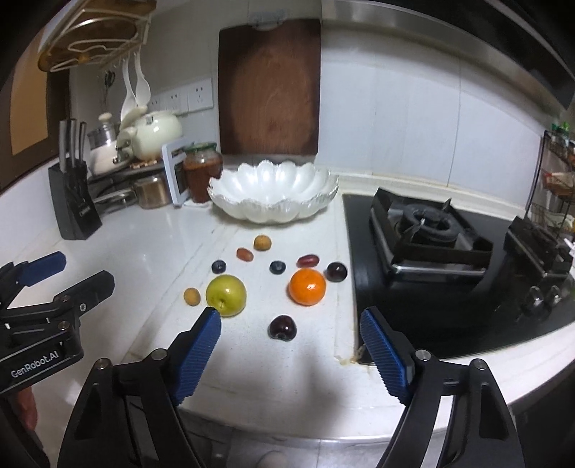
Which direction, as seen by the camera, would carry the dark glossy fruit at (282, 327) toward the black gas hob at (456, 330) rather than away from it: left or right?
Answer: Right.
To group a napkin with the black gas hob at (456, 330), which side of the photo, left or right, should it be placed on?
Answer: Right.
